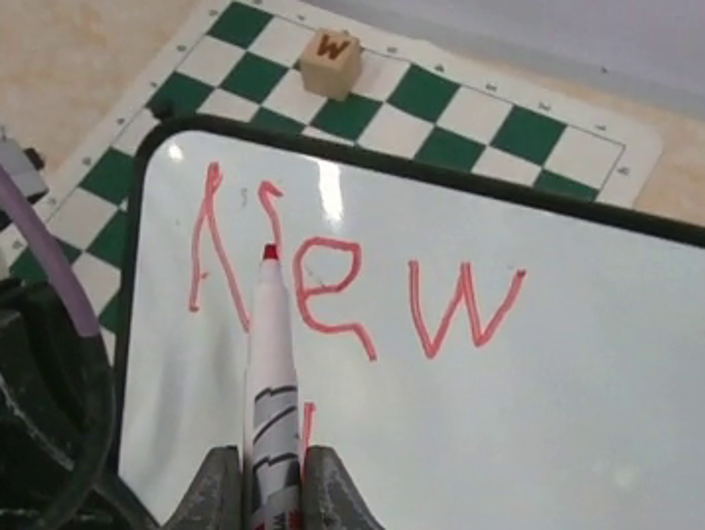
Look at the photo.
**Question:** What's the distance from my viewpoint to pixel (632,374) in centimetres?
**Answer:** 24.2 centimetres

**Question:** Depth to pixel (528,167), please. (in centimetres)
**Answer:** 52.8 centimetres

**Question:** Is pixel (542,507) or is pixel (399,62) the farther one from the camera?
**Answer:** pixel (399,62)

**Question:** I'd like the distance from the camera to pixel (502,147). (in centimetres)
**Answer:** 53.8 centimetres

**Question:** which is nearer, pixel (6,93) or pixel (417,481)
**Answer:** pixel (417,481)

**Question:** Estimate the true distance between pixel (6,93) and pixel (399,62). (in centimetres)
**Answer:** 27.4 centimetres

